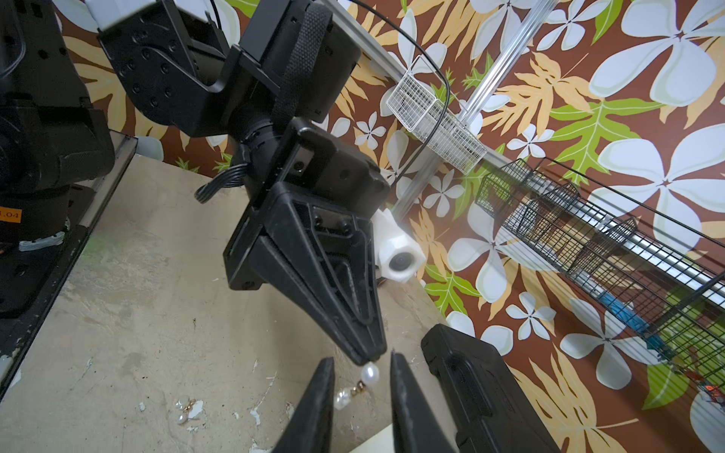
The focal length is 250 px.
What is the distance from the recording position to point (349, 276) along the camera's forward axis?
0.478 ft

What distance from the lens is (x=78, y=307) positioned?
0.841ft

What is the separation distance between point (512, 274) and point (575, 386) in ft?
0.746

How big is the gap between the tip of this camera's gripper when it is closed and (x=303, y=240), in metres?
0.057

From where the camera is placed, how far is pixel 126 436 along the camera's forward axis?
209 mm

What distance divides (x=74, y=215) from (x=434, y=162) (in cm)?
83.1

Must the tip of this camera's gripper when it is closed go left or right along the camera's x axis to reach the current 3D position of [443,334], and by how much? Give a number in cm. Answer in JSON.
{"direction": "right", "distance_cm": 15.8}

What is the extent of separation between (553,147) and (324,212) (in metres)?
0.695

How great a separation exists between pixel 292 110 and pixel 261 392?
0.285 metres

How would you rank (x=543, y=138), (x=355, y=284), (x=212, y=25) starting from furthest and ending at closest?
(x=543, y=138) → (x=212, y=25) → (x=355, y=284)

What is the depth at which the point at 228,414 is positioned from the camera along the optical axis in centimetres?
25.8

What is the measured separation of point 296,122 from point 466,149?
63.5 centimetres

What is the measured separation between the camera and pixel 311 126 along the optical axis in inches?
5.12

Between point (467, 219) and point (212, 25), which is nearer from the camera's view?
point (212, 25)

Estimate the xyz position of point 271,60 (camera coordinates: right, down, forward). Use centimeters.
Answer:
(-6.1, -10.5, 17.3)

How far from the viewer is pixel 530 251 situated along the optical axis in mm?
606

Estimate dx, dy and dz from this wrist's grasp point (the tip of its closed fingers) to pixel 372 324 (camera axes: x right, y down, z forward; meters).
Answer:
(0.005, -0.007, 0.027)

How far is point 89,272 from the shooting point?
0.285m

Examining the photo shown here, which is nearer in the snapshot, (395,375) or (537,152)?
(395,375)

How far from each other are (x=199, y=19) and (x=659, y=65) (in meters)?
0.785

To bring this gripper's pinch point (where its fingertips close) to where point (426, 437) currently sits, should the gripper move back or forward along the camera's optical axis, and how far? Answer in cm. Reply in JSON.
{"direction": "back", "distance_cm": 3.5}

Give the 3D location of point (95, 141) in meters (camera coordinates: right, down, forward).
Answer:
(-0.258, -0.077, 0.247)

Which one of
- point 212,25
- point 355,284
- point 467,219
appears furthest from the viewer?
point 467,219

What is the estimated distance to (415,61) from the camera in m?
0.643

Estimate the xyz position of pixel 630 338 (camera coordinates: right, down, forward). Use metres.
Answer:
(0.486, 0.188, 0.457)

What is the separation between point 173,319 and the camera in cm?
29.7

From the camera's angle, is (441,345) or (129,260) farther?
(441,345)
